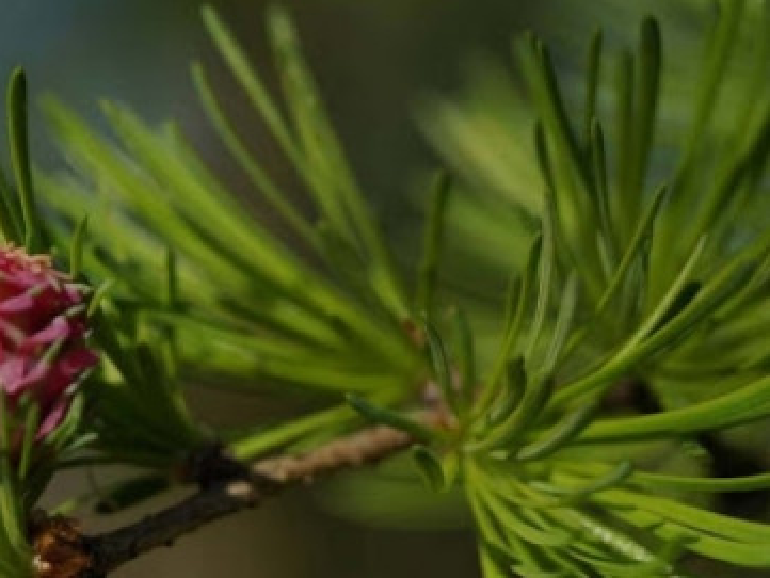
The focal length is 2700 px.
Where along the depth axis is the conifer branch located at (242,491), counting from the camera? Approximately 171 millimetres.
